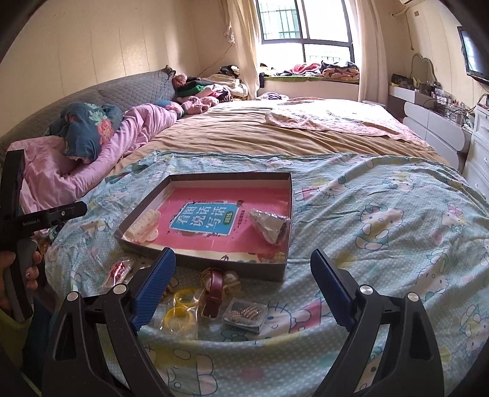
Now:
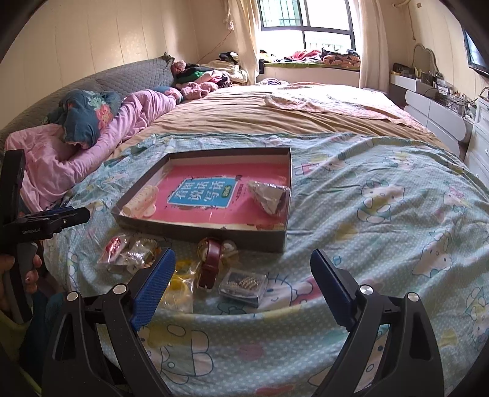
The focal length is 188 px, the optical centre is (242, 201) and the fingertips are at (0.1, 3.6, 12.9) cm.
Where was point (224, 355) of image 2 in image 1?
[227, 377]
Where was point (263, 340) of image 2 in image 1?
[264, 364]
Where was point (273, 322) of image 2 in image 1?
[273, 348]
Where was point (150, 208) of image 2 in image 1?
[153, 233]
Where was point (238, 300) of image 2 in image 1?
[240, 328]
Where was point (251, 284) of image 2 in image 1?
[252, 314]
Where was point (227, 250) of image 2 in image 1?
[230, 280]
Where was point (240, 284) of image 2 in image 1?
[243, 313]
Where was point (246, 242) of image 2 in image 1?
[248, 272]
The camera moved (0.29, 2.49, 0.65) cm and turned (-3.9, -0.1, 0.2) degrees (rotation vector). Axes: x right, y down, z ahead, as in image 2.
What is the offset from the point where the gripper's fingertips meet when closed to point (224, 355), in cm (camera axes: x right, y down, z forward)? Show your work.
In image 1: (227, 377)
Lens distortion: too large to triangulate
Depth by eye ≈ 13.3 cm
Right of the camera ≈ -1.7 cm
Down from the camera ≈ 14.7 cm
Offset = (right, down, depth) − fingertips = (-1.7, 14.7, 13.3) − (0.1, 3.6, 12.9) = (-1.8, 11.1, 0.4) cm
Would closing now pinch that exact spot? no
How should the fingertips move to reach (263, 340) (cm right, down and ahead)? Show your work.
In image 1: (264, 364)
Lens distortion: too large to triangulate
Depth by eye ≈ 14.1 cm
Right of the camera ≈ 2.0 cm
Down from the camera ≈ 13.2 cm
Offset = (right, down, depth) − fingertips = (2.0, 13.2, 14.1) − (0.1, 3.6, 12.9) = (1.9, 9.6, 1.2) cm
Would closing now pinch that exact spot? no
